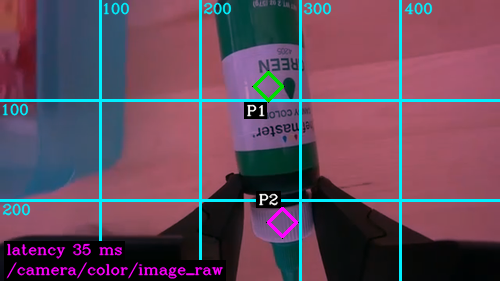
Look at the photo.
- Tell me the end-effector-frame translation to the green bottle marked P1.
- Left: 0.004 m, then up: 0.044 m, then back: 0.007 m
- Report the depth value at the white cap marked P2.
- 0.090 m
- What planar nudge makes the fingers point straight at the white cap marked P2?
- Right: 0.001 m, then down: 0.002 m
